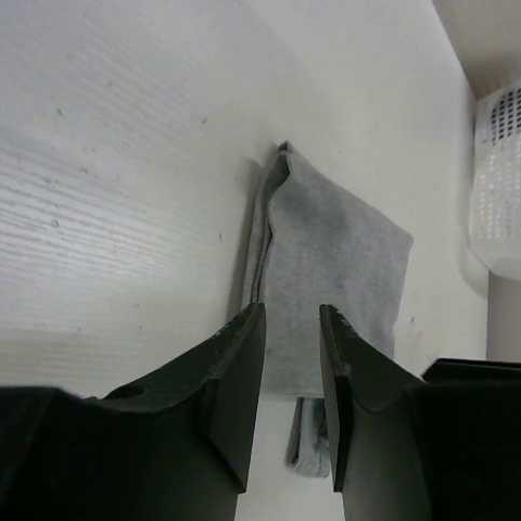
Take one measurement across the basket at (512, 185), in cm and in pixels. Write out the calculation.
True size: about 33.3 cm
Edges: (509, 278), (514, 80)
Apparent size = sqrt((514 - 509)^2 + (278 - 80)^2) = 198 px
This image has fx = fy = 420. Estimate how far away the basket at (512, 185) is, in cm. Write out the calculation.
Distance from the camera = focal length * true size / apparent size = 420 * 33.3 / 198 = 70.6 cm
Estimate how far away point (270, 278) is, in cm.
26.0
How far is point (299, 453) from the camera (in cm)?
29.5
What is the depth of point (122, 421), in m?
0.044
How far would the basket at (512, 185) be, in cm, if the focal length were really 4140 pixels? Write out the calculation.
Distance from the camera = focal length * true size / apparent size = 4140 * 33.3 / 198 = 696.3 cm
